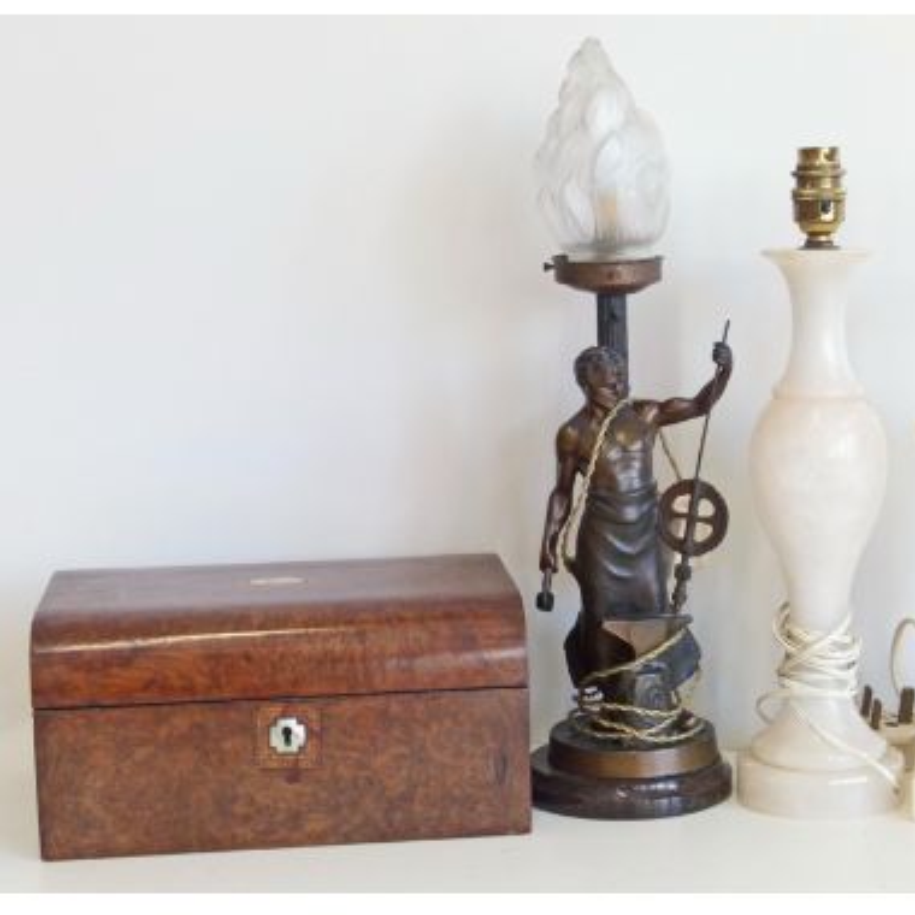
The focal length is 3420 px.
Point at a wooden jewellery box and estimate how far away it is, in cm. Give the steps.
Pixel: (278, 706)
Edges: (37, 721), (523, 692)
Apparent span = √((523 − 37)² + (721 − 692)²) = 487 px
True span ≈ 28.4 cm
Distance from the camera = focal length × true span ÷ apparent span = 3420 × 28.4 ÷ 487 = 199.4 cm
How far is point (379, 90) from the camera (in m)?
2.169
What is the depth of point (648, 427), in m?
2.073
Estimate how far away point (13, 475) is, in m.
2.199
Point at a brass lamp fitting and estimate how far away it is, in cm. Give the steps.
Pixel: (819, 196)
Edges: (817, 148), (822, 249)
Apparent span = √((822 − 817)² + (249 − 148)²) = 101 px
True span ≈ 6.0 cm
Distance from the camera = focal length × true span ÷ apparent span = 3420 × 6.0 ÷ 101 = 203.2 cm
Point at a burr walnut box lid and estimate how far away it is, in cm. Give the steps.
Pixel: (278, 632)
Edges: (32, 641), (523, 622)
Apparent span = √((523 − 32)² + (641 − 622)²) = 491 px
True span ≈ 28.7 cm
Distance from the camera = focal length × true span ÷ apparent span = 3420 × 28.7 ÷ 491 = 199.9 cm
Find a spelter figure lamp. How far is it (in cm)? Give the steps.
Pixel: (620, 487)
Edges: (598, 46), (634, 812)
Apparent span = √((634 − 598)² + (812 − 46)²) = 767 px
True span ≈ 46.3 cm
Distance from the camera = focal length × true span ÷ apparent span = 3420 × 46.3 ÷ 767 = 206.4 cm
